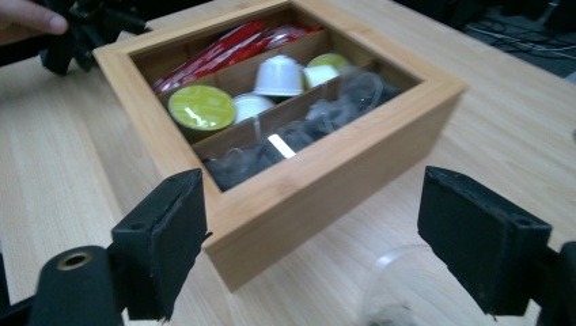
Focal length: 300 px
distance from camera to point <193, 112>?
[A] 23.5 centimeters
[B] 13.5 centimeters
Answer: A
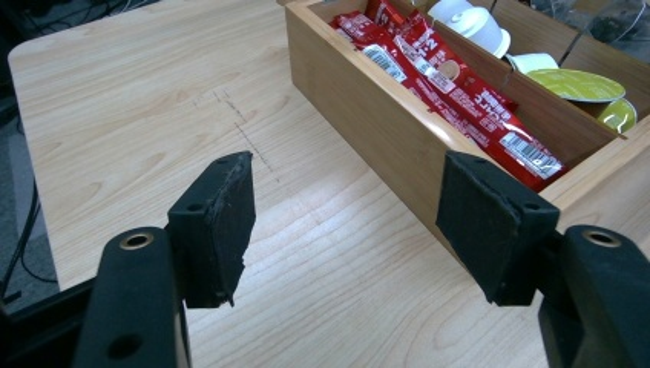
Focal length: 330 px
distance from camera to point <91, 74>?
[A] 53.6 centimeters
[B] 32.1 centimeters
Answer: B
